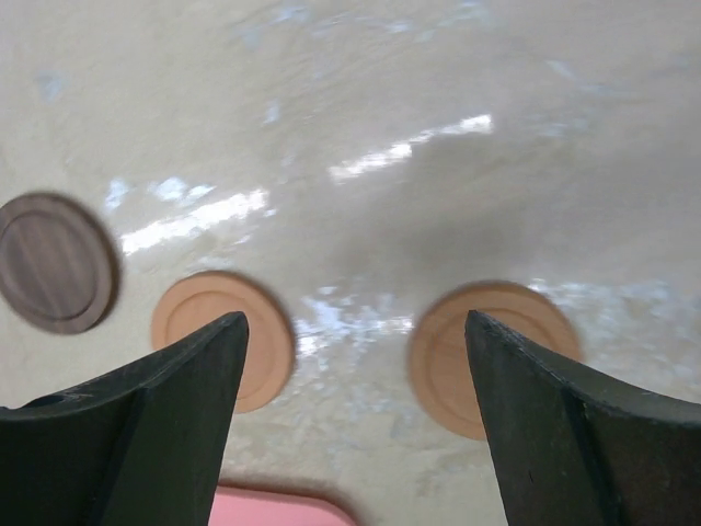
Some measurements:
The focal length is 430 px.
The pink tray near (237, 506) never gets reached by a sideways scan starting at the image centre if the scan goes which way, left or right?
(A) right (B) left
(A)
Is the dark brown round wooden coaster near (59, 276) closer to the image's right edge than to its left edge?
(A) yes (B) no
(B)
Does the left half of the photo contain less or more of the dark brown round wooden coaster near (59, 276) than the right half?
(A) less (B) more
(B)
